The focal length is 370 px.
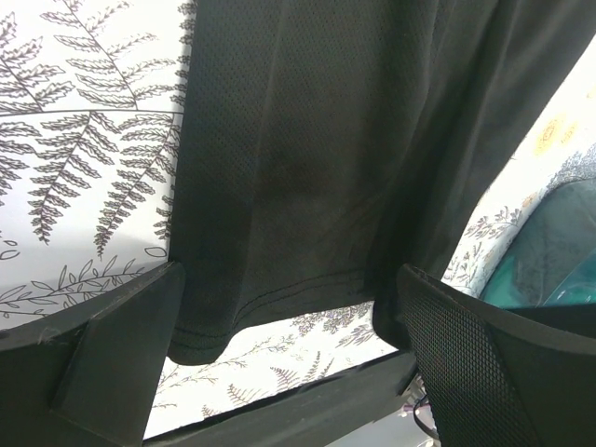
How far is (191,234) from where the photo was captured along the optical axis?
14.3 cm

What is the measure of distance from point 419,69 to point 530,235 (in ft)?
0.968

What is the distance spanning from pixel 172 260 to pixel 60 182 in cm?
5.2

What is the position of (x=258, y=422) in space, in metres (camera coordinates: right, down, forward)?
(-0.025, 0.149, 0.277)

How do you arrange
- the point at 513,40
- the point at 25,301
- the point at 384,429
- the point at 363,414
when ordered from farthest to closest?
the point at 384,429
the point at 363,414
the point at 513,40
the point at 25,301

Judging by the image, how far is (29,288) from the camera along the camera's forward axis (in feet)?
0.398

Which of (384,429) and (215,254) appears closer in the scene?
(215,254)

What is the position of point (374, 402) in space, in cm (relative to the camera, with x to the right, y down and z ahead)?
(9.7, 20.2, 41.7)

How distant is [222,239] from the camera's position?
0.490 feet

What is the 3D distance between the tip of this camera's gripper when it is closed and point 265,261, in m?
0.027

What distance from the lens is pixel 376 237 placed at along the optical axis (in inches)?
8.60

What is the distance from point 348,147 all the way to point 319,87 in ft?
0.117

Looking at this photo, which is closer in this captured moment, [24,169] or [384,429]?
[24,169]

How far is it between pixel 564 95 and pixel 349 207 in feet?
0.695

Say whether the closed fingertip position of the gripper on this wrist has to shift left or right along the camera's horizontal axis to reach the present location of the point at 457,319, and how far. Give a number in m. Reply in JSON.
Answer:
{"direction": "right", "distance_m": 0.045}

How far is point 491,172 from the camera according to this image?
251mm

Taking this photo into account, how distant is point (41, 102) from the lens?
0.096m

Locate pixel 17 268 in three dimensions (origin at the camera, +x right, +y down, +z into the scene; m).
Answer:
(-0.088, 0.013, 0.115)

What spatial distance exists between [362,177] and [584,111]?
258 millimetres

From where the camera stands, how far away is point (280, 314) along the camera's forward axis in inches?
8.17

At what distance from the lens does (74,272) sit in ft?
0.417

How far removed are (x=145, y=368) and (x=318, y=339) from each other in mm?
161

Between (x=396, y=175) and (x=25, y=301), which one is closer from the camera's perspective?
(x=25, y=301)

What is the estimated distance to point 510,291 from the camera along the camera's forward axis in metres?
0.382

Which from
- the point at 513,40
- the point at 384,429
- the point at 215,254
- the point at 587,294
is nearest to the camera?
the point at 215,254

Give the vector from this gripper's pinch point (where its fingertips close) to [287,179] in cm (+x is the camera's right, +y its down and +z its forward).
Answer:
(0.0, -3.8, 0.6)

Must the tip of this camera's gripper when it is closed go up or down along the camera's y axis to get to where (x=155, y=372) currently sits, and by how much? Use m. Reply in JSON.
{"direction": "down", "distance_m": 0.032}
